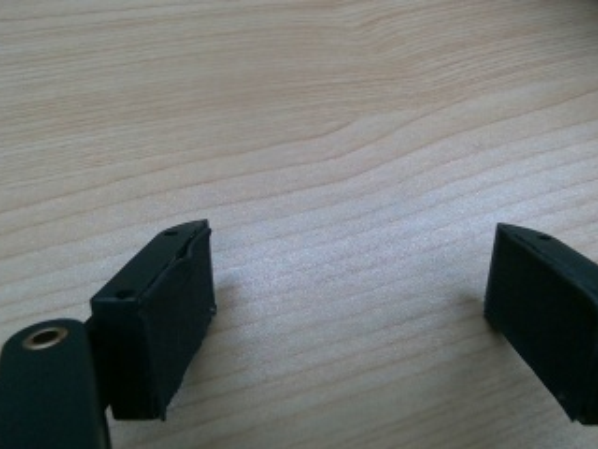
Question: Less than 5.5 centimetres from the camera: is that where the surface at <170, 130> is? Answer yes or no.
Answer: no

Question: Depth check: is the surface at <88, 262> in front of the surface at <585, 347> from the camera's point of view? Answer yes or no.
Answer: no

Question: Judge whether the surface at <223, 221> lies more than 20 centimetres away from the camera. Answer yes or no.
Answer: no

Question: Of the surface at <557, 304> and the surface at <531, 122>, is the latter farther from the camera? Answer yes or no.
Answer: yes

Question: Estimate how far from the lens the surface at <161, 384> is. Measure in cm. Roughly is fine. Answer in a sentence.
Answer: I'd say 7 centimetres.

